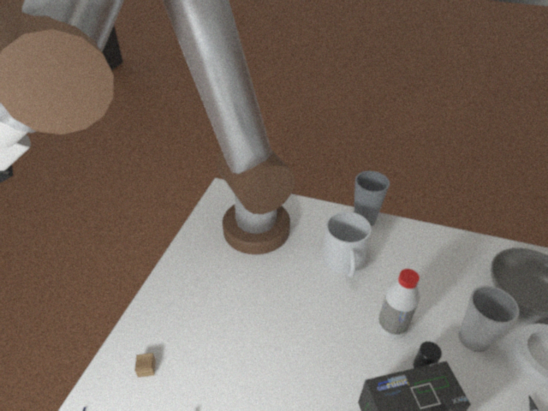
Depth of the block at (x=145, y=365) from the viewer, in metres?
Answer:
roughly 0.672 m
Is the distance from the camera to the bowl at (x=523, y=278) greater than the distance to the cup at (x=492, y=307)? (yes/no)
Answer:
yes
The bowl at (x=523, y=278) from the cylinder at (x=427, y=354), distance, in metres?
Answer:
roughly 0.310 m
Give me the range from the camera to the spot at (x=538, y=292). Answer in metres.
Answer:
roughly 0.806 m
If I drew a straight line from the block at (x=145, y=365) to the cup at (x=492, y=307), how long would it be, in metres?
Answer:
roughly 0.570 m
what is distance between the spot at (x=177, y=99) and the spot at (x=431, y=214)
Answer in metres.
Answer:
roughly 1.682 m
